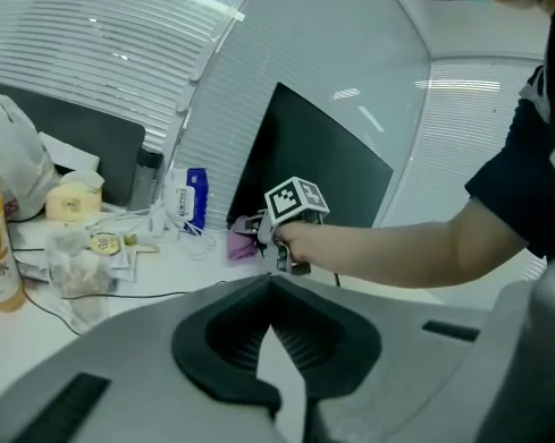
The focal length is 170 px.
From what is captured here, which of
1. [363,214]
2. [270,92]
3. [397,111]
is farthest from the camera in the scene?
[397,111]

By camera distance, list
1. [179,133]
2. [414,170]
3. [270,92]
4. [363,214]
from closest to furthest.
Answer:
[179,133] → [270,92] → [363,214] → [414,170]

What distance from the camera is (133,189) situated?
0.363m

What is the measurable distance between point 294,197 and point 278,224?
53mm

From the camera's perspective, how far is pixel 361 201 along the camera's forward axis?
2.018 ft

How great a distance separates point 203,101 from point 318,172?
392 millimetres

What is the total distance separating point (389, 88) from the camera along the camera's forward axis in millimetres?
666

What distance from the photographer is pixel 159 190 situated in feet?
1.402

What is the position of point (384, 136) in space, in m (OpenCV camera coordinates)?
(0.596, -0.451, 0.784)

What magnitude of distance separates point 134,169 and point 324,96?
690mm

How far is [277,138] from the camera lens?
14.92 inches

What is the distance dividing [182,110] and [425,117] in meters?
1.460

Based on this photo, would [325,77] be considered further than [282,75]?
Yes

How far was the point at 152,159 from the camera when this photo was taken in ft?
1.123

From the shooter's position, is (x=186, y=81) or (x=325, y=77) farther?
(x=325, y=77)

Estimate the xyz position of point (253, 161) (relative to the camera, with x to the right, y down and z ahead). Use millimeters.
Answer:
(-56, -140, 379)

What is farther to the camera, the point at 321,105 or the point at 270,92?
the point at 321,105

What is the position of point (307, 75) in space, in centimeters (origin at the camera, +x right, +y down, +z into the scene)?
(11.2, -51.9, 47.5)

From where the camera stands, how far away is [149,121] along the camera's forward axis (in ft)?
1.115

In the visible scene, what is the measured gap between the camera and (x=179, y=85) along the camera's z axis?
12.99 inches

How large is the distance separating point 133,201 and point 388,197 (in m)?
1.316

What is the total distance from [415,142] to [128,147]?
1519 mm

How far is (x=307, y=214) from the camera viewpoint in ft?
0.938
